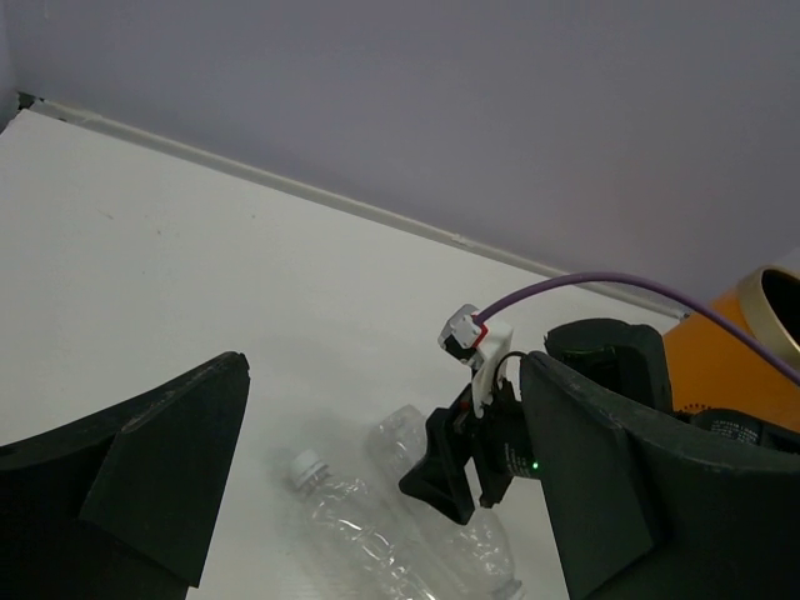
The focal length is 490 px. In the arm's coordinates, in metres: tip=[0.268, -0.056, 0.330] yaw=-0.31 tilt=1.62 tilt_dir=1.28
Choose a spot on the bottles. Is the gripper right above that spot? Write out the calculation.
Bottles: pixel (406, 444)
Where the gripper would land: (219, 588)
Gap right in the image ≈ 0.155 m
Gap up in the image ≈ 0.148 m
Image right, in the arm's axes = (cos(yaw), sin(yaw)) = (cos(-0.31), sin(-0.31)) = (0.952, -0.305)
Image up, in the arm's axes = (-sin(yaw), cos(yaw)) = (0.305, 0.952)
Move = gap right × image right + gap up × image up = 0.155 × (0.952, -0.305) + 0.148 × (0.305, 0.952) = (0.193, 0.094) m
Target = tip + move = (0.268, -0.056) + (0.193, 0.094) = (0.461, 0.038) m
Length of the move = √(0.193² + 0.094²) = 0.215 m
Lined up (within 0.02 m)? 0.215 ≥ 0.02, so no
